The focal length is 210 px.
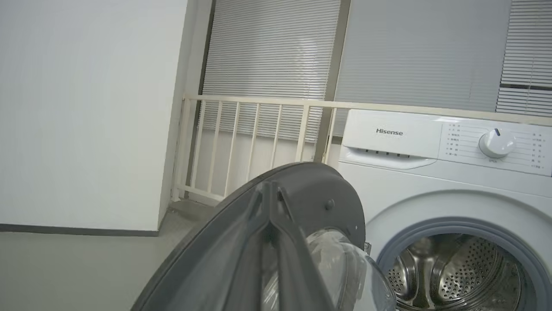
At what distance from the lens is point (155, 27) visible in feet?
3.848

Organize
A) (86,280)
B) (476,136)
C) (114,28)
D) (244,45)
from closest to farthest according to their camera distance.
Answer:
(476,136) < (86,280) < (114,28) < (244,45)

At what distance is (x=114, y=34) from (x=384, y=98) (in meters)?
1.475

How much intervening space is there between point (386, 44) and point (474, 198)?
0.919 m

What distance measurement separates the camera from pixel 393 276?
18.02 inches

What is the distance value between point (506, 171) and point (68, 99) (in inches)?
67.33

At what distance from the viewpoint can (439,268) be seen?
0.432 metres

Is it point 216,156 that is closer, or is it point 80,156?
point 80,156

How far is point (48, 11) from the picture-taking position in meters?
0.984

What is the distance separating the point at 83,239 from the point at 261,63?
1.495m

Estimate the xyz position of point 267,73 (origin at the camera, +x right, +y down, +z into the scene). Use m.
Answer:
(-0.050, -0.505, 1.365)

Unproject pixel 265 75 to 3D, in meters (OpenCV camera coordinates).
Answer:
(-0.059, -0.490, 1.371)

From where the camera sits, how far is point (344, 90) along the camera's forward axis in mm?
1128

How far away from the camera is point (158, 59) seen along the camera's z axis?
47.65 inches

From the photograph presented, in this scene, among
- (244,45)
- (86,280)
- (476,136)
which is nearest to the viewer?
(476,136)

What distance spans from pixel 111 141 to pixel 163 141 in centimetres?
27.6

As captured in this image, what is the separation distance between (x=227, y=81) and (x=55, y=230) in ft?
4.505

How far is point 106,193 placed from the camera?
1235 millimetres

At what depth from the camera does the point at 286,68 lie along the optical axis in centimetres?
130.6

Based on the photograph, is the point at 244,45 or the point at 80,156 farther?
the point at 244,45

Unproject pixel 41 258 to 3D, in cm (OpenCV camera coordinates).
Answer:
(-112.7, 51.5, 95.1)

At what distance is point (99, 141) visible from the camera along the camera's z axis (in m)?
1.178
